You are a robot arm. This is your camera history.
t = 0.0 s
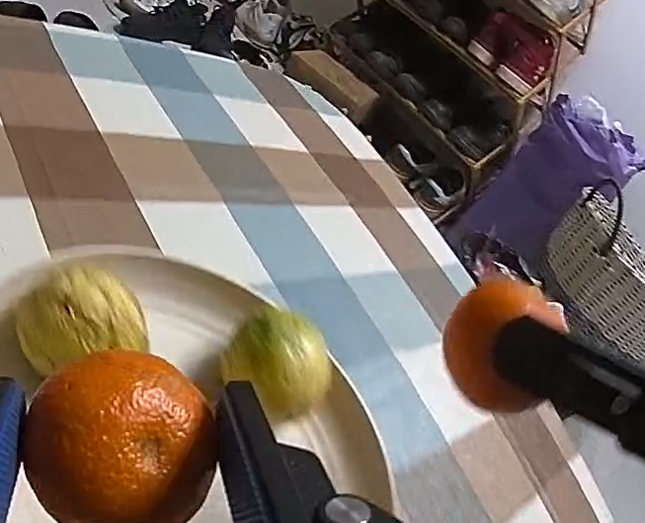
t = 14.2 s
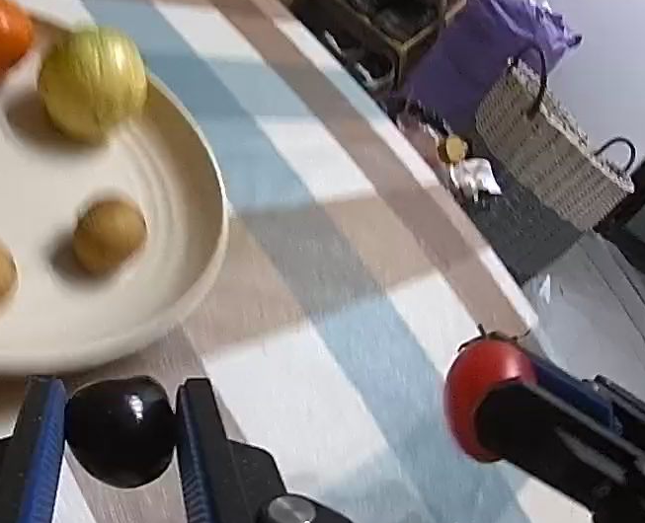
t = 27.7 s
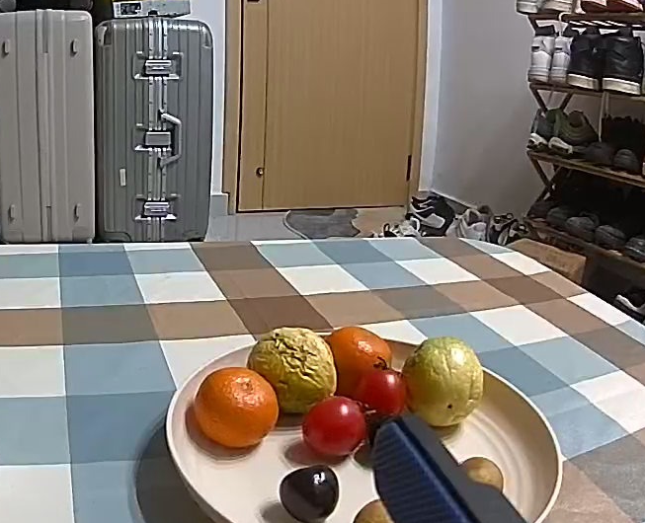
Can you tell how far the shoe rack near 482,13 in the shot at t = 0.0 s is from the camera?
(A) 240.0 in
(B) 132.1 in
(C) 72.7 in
C
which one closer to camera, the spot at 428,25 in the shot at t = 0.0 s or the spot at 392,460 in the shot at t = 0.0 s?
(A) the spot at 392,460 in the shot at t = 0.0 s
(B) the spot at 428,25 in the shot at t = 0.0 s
A
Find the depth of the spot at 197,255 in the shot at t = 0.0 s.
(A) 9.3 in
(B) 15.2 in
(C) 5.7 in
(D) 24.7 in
B
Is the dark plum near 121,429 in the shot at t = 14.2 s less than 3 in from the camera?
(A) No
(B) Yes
A
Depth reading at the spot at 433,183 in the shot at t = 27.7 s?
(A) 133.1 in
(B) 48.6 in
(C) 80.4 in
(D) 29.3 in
A
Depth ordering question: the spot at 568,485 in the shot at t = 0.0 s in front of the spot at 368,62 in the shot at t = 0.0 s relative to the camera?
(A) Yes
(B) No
A
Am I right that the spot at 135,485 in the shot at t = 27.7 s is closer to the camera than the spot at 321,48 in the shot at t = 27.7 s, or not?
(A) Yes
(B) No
A
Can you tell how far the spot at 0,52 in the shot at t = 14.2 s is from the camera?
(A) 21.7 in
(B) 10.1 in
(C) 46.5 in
B
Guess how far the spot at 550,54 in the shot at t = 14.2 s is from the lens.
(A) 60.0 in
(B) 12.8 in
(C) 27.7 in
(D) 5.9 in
A
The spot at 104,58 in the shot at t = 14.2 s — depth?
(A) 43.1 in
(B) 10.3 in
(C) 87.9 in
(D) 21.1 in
B
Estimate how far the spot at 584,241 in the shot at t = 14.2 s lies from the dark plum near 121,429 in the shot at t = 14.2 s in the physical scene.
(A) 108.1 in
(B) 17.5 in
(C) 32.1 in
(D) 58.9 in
A
